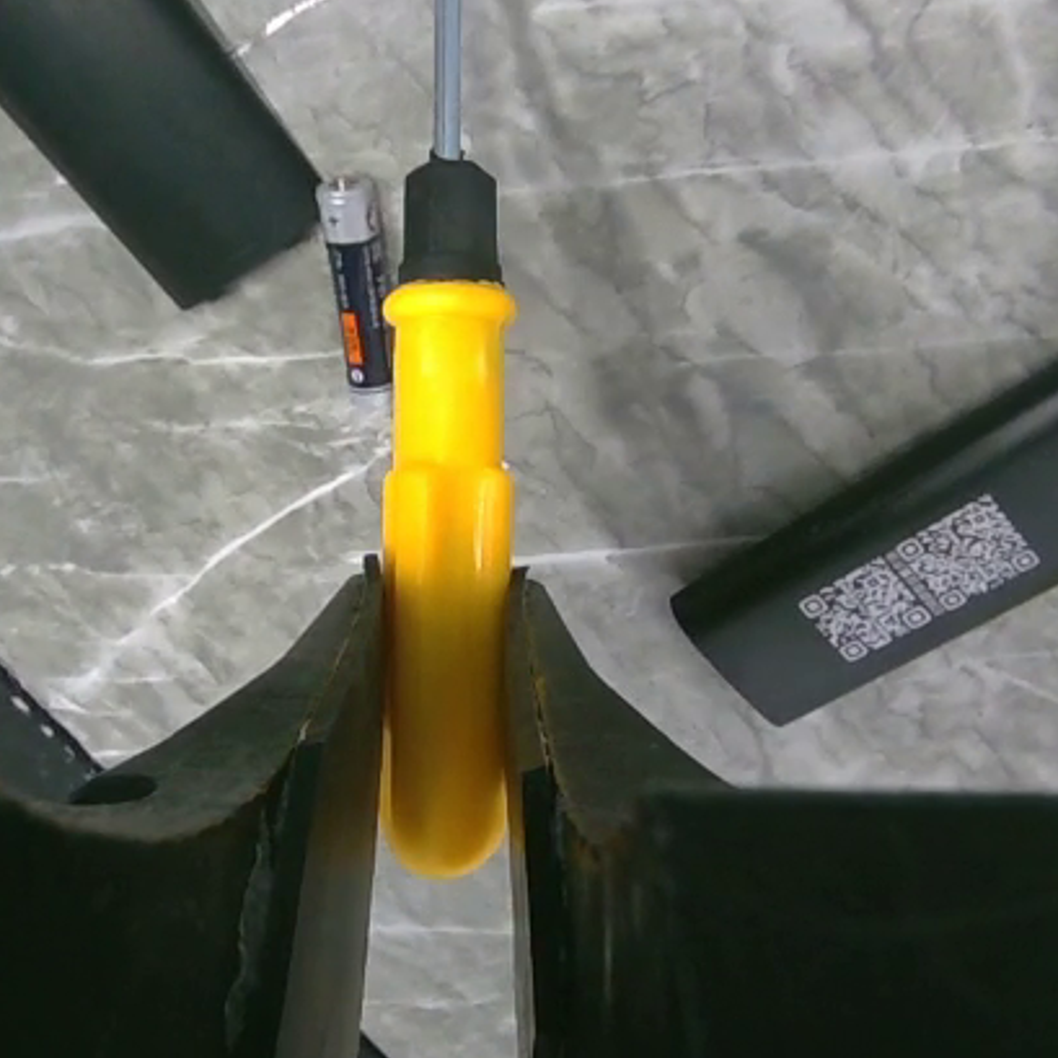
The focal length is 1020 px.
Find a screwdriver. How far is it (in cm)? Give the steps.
Pixel: (448, 492)
Edges: (393, 368), (501, 369)
Size in pixels = √((501 - 393)² + (369 - 368)²) = 108 px
True size ≈ 1.5 cm
Distance = focal length × true size / size in pixels = 1020 × 1.5 / 108 = 14.2 cm
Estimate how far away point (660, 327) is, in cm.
19.0
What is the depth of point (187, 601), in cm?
24.1
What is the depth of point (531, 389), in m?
0.20
